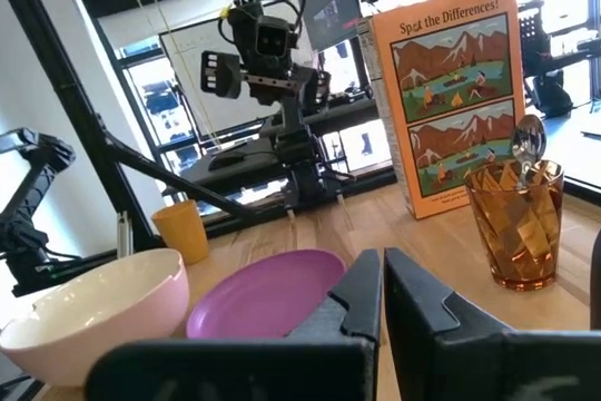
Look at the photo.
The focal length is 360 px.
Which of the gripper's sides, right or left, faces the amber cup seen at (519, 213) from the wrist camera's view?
right
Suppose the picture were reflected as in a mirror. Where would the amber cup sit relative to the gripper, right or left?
left
